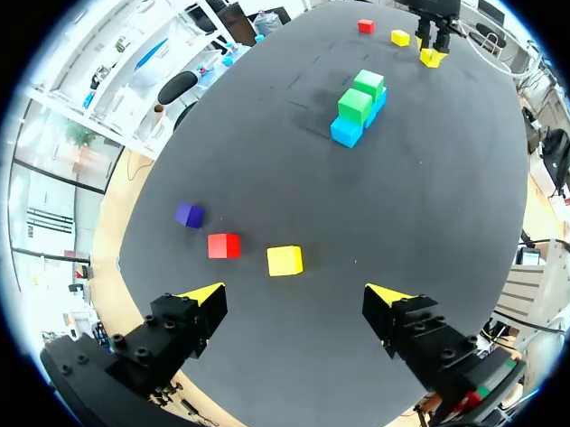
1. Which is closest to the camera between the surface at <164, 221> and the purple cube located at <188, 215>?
purple cube located at <188, 215>
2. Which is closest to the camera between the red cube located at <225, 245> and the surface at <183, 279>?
red cube located at <225, 245>
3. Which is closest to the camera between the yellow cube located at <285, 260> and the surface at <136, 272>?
yellow cube located at <285, 260>
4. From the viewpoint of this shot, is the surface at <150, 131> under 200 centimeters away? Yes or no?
yes
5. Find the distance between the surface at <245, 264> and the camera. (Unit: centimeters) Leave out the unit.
23.9
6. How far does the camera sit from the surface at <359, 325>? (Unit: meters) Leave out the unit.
0.180
